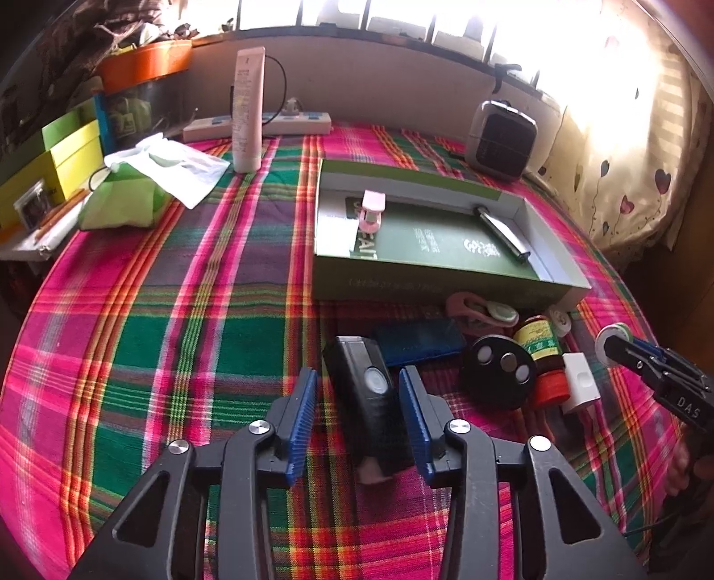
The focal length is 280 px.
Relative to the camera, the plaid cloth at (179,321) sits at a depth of 14.4 centimetres.
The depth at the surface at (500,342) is 14.4 centimetres.
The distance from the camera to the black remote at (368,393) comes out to 11.0 centimetres.
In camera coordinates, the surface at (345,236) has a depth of 21.2 centimetres.
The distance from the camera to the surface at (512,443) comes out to 6.9 centimetres.
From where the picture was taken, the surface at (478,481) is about 5.3 centimetres away.
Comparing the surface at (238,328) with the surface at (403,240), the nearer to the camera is the surface at (238,328).
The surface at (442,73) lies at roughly 41.8 centimetres from the camera.
